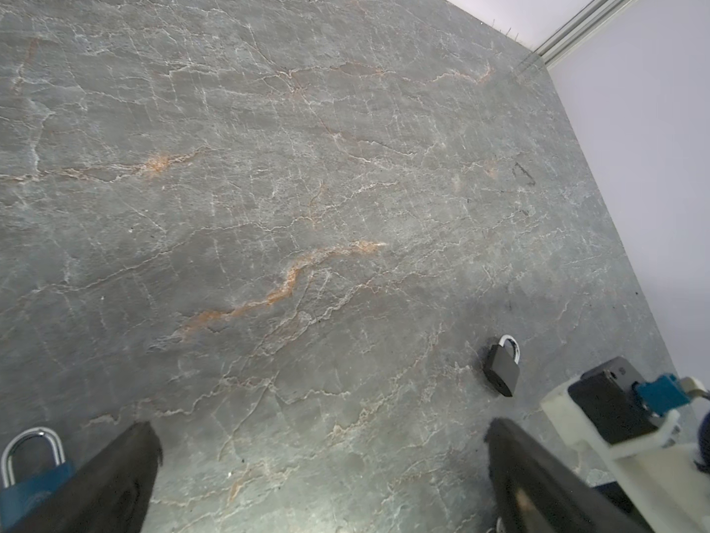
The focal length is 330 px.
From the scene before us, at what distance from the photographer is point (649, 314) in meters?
0.56

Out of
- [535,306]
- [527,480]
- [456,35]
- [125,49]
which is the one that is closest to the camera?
[527,480]

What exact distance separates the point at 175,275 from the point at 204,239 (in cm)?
2.9

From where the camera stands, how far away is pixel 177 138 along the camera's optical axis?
0.21m

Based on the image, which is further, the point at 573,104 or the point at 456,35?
the point at 573,104

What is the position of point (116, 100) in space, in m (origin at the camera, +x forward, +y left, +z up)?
(0.199, 0.158, 0.103)

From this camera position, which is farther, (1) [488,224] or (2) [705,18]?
(2) [705,18]

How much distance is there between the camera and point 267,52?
287mm

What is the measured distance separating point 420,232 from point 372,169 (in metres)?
0.07

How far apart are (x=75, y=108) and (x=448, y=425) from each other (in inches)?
13.07

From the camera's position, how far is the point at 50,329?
15.0cm

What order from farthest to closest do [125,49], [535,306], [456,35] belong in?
[456,35] → [535,306] → [125,49]

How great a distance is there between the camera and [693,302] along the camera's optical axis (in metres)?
0.55

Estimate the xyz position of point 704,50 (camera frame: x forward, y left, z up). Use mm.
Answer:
(559, -522, 306)

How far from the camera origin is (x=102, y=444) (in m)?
0.15

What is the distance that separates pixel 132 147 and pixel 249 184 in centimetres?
7.9

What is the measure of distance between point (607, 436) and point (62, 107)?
14.08 inches

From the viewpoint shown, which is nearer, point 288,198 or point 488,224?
point 288,198

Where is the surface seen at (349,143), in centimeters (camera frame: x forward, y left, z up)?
(31.0, 0.6, 10.8)

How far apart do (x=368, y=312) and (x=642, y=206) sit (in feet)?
1.89

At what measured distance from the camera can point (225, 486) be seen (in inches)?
6.92

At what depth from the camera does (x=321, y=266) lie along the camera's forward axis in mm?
251

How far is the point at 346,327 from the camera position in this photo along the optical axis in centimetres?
24.8
